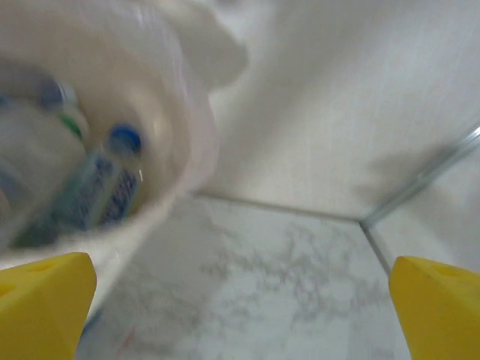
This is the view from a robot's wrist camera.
Determine whether the blue cap at (125,134) is narrower than 2 cm.
A) No
B) Yes
A)
What is the distance between the camera and the blue cap at (125,134)?
A) 55.6 cm
B) 100.9 cm
C) 30.7 cm
C)
